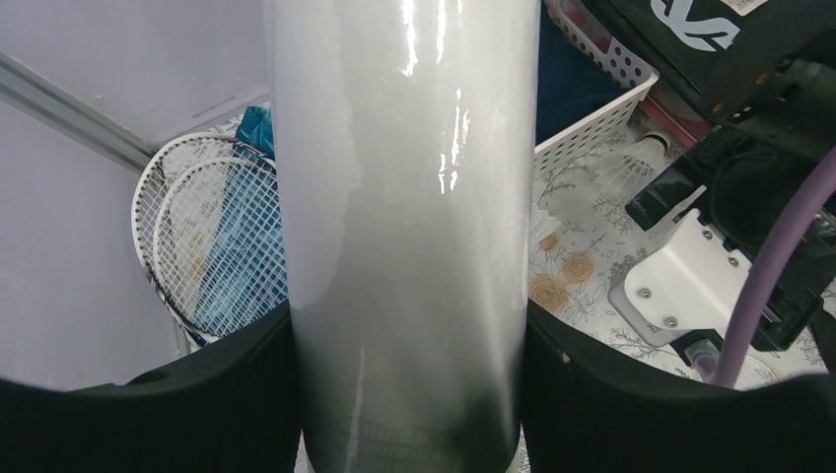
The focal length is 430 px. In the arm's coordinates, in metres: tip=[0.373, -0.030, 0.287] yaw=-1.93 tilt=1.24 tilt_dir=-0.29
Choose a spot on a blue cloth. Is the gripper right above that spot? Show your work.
Blue cloth: at (576, 88)
Where the gripper would land: (413, 294)
Gap right in the image ≈ 0.115 m
Gap up in the image ≈ 0.246 m
Image right, in the arm's axes = (cos(yaw), sin(yaw)) = (cos(-1.93), sin(-1.93)) = (-0.352, -0.936)
Image up, in the arm's axes = (-sin(yaw), cos(yaw)) = (0.936, -0.352)
Move = gap right · image right + gap up · image up = 0.115 · (-0.352, -0.936) + 0.246 · (0.936, -0.352) = (0.190, -0.194) m
Target = tip + move = (0.373, -0.030) + (0.190, -0.194) = (0.563, -0.224) m
Distance to move = √(0.190² + (-0.194)²) = 0.272 m
Lined up (within 0.02 m)? 0.272 ≥ 0.02, so no
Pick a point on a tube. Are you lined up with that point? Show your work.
Tube: at (404, 74)
Where the gripper would land: (413, 294)
Gap right in the image ≈ 0.016 m (measured parallel to the ground, though from here the point appears left of the landing spot)
Gap up in the image ≈ 0.020 m
Image right, in the arm's axes = (cos(yaw), sin(yaw)) = (cos(-1.93), sin(-1.93)) = (-0.352, -0.936)
Image up, in the arm's axes = (-sin(yaw), cos(yaw)) = (0.936, -0.352)
Move = gap right · image right + gap up · image up = 0.016 · (-0.352, -0.936) + 0.020 · (0.936, -0.352) = (0.013, -0.022) m
Target = tip + move = (0.373, -0.030) + (0.013, -0.022) = (0.386, -0.052) m
Distance to move = √(0.013² + (-0.022)²) = 0.026 m
Lined up (within 0.02 m)? 0.026 ≥ 0.02, so no
